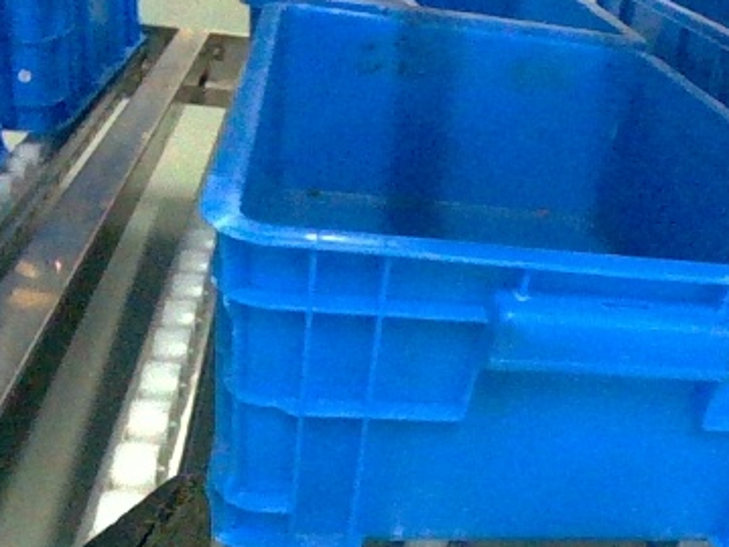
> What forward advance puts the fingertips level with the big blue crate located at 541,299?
20.1 cm
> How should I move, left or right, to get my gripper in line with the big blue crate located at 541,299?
right
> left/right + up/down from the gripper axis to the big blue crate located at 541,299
2.5 cm to the right and 9.1 cm down
